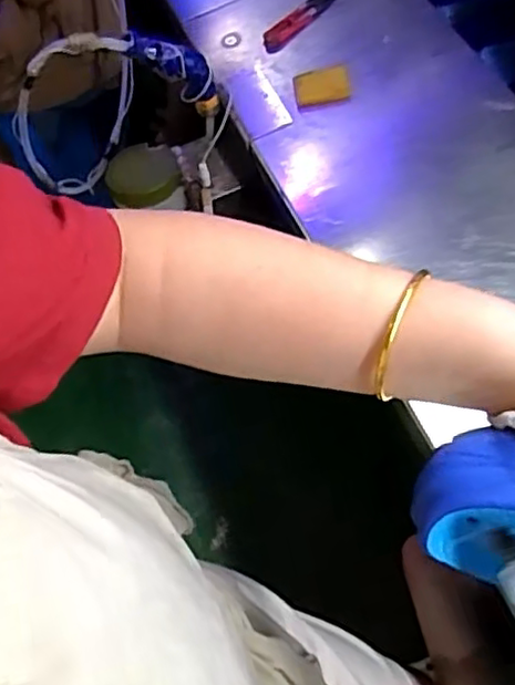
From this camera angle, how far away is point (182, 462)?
52.95 inches

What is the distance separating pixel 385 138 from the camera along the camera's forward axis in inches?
26.16

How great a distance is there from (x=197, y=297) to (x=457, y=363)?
0.12 m

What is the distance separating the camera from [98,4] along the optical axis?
3.006ft

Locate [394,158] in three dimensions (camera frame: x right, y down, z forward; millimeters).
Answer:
(128, -172, 657)

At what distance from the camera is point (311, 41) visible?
722mm

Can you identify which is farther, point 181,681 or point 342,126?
point 342,126

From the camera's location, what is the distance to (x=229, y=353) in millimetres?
342

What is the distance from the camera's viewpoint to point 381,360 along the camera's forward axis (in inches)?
12.00

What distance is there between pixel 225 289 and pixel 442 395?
10.6cm

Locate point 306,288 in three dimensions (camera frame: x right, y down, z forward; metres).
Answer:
(0.021, -0.024, 0.313)

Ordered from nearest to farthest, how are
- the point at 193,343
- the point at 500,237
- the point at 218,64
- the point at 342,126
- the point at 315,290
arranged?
the point at 315,290, the point at 193,343, the point at 500,237, the point at 342,126, the point at 218,64

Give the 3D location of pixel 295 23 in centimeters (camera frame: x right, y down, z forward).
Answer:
(4.0, -33.9, 73.5)

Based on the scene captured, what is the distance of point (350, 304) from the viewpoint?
0.31 m

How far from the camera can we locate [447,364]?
0.970 feet

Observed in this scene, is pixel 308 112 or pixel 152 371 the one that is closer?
pixel 308 112

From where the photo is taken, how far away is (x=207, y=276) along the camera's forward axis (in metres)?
0.32

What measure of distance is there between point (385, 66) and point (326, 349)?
47.8 cm

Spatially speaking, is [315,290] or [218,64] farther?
[218,64]

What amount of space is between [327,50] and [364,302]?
1.620 ft

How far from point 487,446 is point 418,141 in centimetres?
43.7

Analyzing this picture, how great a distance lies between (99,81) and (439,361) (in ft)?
2.81

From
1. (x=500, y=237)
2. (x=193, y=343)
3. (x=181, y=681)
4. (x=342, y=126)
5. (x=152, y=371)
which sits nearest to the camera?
(x=181, y=681)
